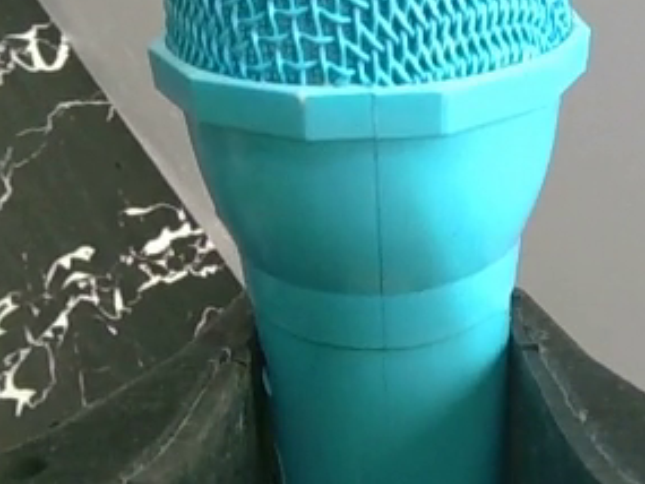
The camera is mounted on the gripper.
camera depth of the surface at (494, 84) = 88 mm.
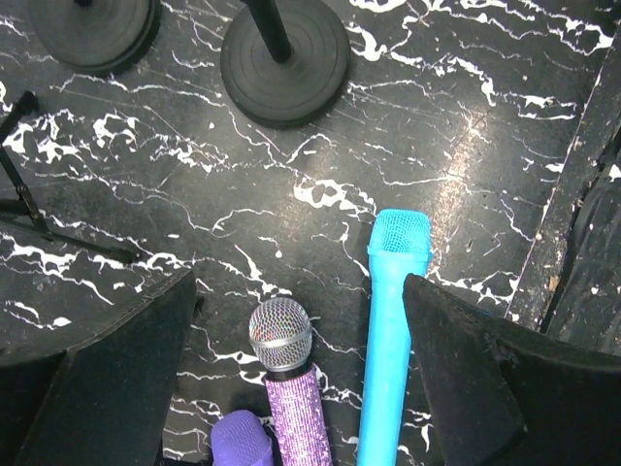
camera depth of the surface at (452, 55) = 311 mm.
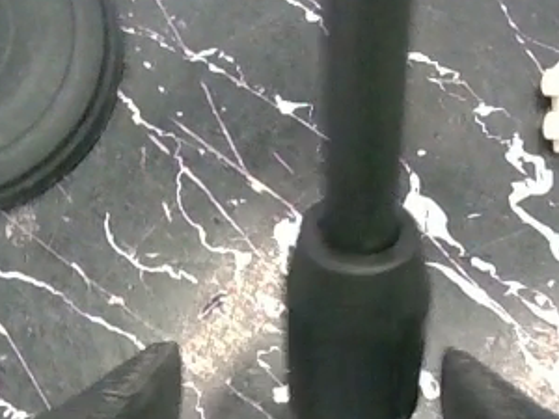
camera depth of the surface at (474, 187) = 263 mm.
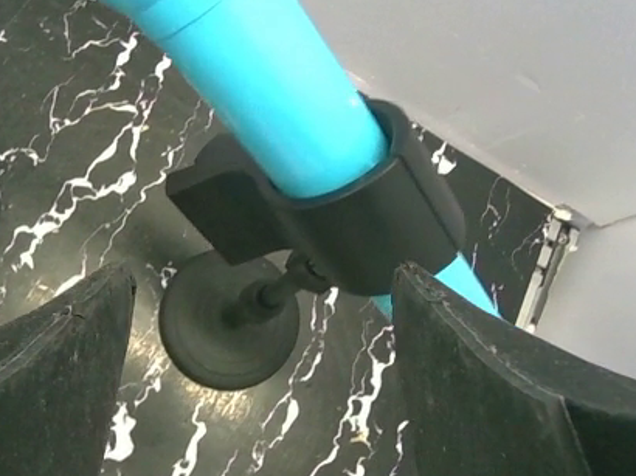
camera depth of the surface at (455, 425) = 104 mm.
